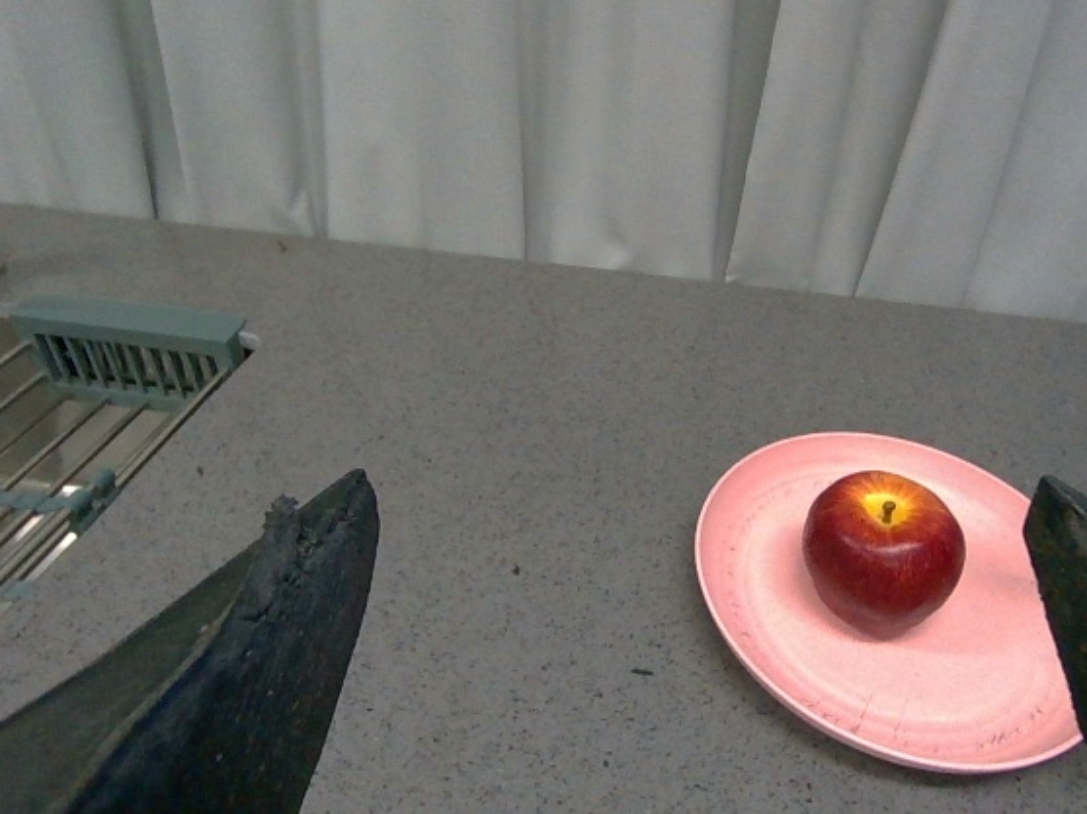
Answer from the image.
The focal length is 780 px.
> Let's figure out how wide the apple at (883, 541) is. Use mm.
80
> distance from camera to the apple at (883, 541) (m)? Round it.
0.39
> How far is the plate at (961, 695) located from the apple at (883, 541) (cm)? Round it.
9
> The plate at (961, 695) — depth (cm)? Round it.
39
